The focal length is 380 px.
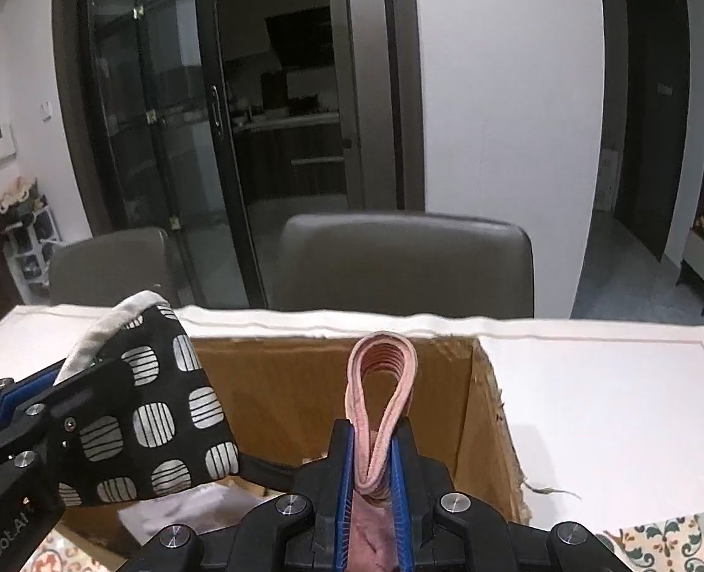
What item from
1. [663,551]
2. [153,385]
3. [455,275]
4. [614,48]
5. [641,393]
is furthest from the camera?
[614,48]

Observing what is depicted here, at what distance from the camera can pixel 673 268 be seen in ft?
6.040

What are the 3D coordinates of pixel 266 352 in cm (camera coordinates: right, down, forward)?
(-5.3, 4.0, 22.8)

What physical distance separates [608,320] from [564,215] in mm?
783

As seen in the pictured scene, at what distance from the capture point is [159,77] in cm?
125.8

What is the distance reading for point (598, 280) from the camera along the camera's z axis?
188.6 centimetres

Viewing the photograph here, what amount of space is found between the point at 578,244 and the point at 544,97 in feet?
1.723

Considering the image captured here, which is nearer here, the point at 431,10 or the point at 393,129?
the point at 431,10

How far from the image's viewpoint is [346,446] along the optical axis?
96mm

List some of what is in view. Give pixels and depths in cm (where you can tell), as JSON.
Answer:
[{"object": "cardboard box", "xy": [290, 392], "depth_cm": 24.1}, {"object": "pink fabric", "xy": [383, 392]}, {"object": "patterned cloth", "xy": [159, 429], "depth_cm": 13.0}]

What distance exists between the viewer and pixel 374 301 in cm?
53.0

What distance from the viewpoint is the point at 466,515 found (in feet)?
0.218

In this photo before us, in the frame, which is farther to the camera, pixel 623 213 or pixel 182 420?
pixel 623 213

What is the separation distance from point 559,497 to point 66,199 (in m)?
2.134

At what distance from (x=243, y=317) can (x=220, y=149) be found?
107.4cm

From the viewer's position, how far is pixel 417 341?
21.4 centimetres

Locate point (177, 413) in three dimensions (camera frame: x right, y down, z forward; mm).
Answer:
(-71, 49, 136)

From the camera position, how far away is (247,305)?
1774 millimetres
